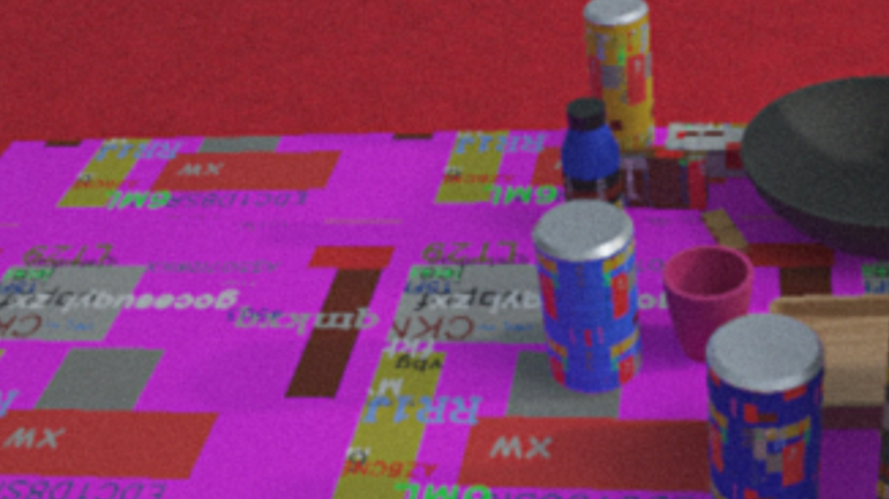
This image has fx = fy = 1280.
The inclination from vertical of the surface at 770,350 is 90°.
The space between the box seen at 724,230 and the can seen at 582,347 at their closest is 12.1 cm.
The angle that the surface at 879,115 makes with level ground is 54°.
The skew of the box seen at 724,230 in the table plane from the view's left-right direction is 79°.
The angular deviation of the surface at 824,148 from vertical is 44°.
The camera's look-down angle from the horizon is 35°.
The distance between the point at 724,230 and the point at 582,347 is 20.9 cm.
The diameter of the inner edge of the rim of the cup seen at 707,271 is 5.5 cm.
